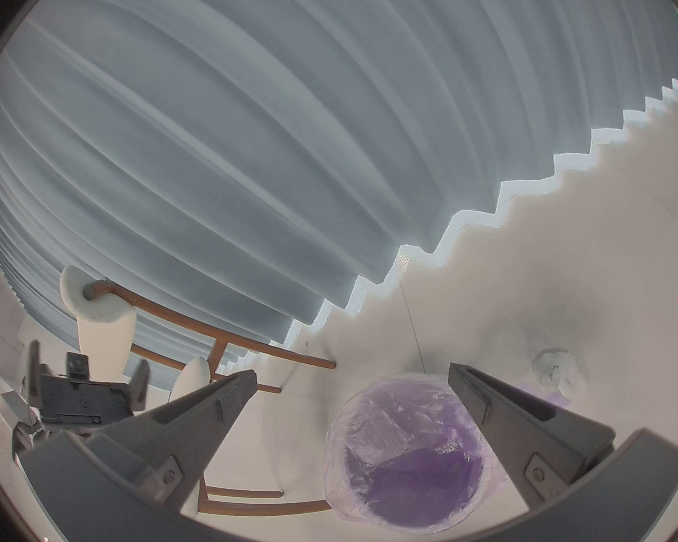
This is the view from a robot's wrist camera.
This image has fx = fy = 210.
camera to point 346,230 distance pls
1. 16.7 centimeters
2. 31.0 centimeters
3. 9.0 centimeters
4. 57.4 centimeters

4

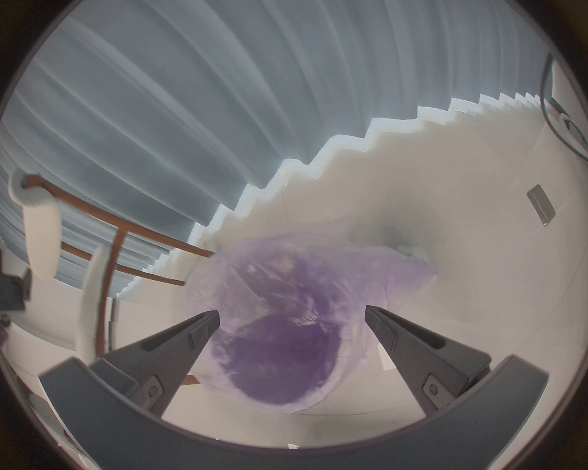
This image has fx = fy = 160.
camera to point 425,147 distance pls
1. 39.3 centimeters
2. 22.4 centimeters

1

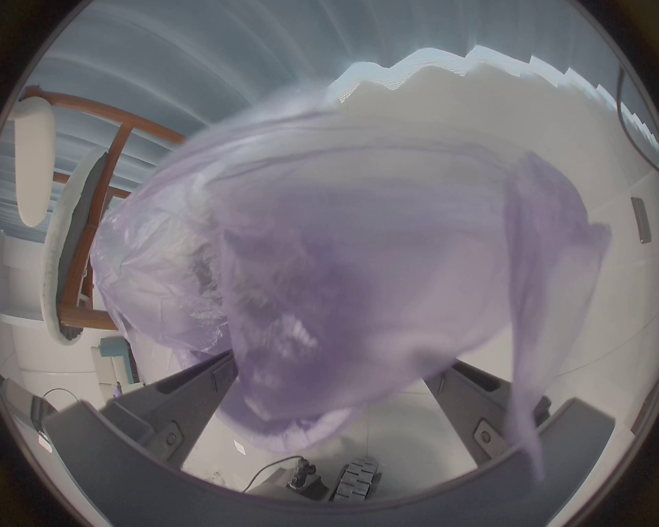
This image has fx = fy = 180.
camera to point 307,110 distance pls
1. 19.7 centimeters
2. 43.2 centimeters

2

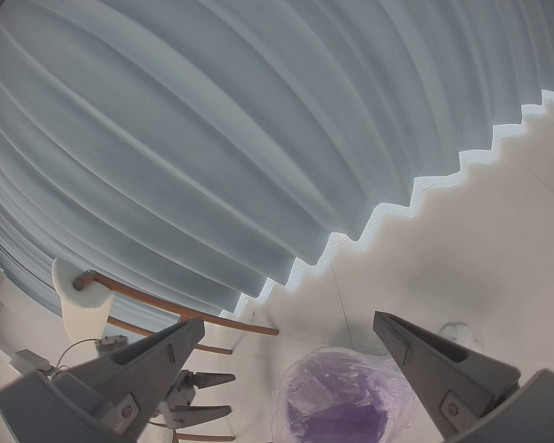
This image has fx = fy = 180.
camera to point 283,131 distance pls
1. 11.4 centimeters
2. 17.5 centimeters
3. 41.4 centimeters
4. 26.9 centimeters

3

